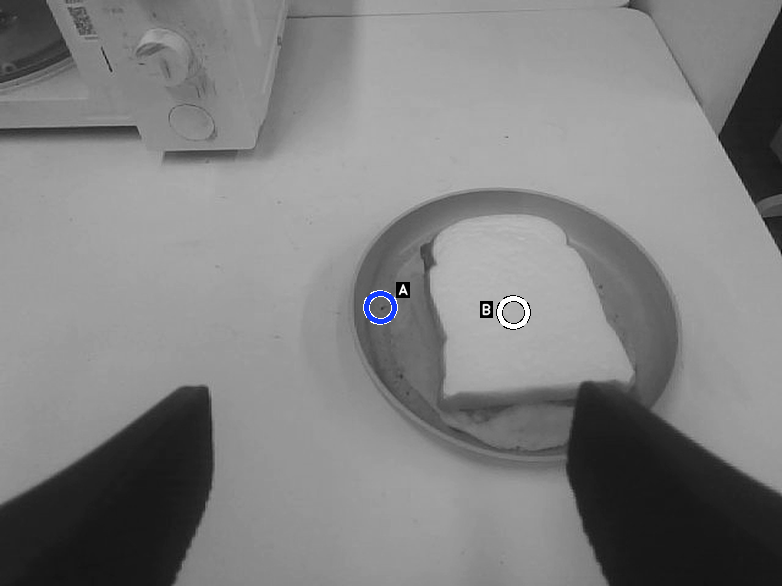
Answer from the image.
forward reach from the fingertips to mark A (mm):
284
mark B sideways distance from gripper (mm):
right by 78
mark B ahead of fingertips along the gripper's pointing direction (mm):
226
